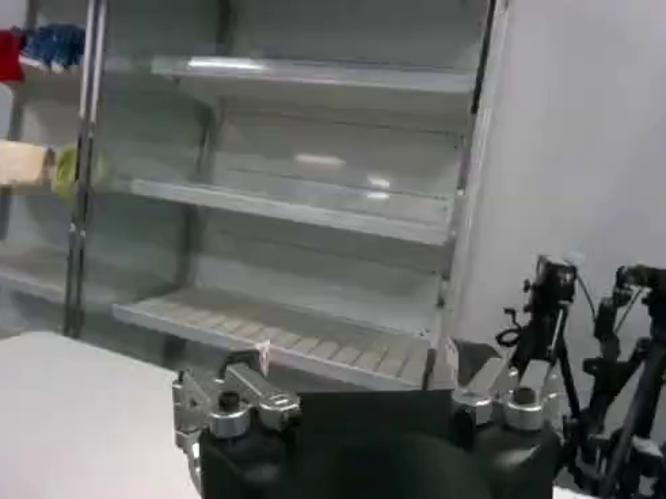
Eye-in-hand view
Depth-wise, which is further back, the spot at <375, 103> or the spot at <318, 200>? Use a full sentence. Of the spot at <375, 103> and the spot at <318, 200>, the camera is farther from the spot at <318, 200>.
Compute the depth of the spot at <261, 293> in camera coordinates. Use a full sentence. As far as I can tell, the spot at <261, 293> is 1.6 m from the camera.
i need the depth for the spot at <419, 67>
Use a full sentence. In this image, the depth of the spot at <419, 67> is roughly 1.4 m.
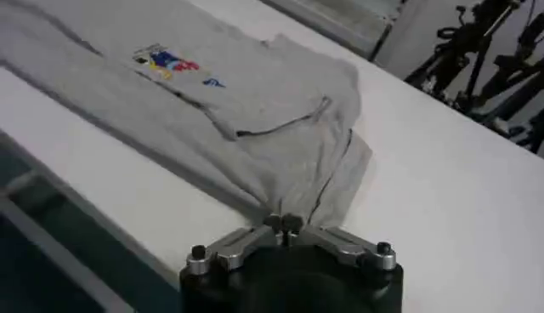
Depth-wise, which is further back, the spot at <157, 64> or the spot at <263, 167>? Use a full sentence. Of the spot at <157, 64> and the spot at <263, 167>, the camera is farther from the spot at <157, 64>.
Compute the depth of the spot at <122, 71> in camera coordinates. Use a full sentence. As far as I can tell, the spot at <122, 71> is 0.3 m from the camera.
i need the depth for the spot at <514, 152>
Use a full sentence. In this image, the depth of the spot at <514, 152> is roughly 0.5 m.
